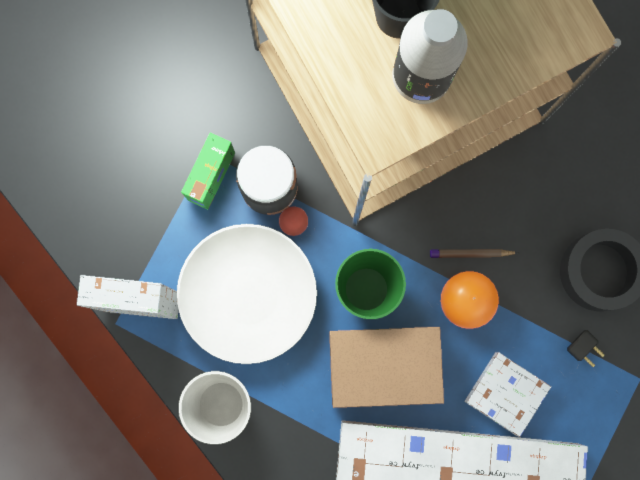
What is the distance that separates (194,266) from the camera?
4.685ft

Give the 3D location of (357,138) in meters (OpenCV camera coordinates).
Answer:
(0.039, -0.105, 1.101)

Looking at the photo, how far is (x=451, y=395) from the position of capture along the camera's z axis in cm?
144.2

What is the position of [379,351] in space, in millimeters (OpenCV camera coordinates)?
(76, 143, 1367)

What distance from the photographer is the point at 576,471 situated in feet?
4.52

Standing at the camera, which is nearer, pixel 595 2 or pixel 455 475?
pixel 455 475

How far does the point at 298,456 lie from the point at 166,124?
49.2cm

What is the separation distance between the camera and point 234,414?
143.4 centimetres

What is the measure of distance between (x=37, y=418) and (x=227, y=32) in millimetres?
774

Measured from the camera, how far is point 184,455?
235.0cm

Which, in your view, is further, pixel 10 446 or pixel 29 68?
pixel 10 446

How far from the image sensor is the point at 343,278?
1.40m

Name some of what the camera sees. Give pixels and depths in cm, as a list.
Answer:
- box (507, 394): 141.4 cm
- ball (293, 221): 142.8 cm

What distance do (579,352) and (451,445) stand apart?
0.22 meters

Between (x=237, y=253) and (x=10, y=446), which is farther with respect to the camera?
(x=10, y=446)

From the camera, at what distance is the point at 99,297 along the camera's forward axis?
4.169 feet

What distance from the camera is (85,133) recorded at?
4.857 feet

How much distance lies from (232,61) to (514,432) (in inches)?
25.13
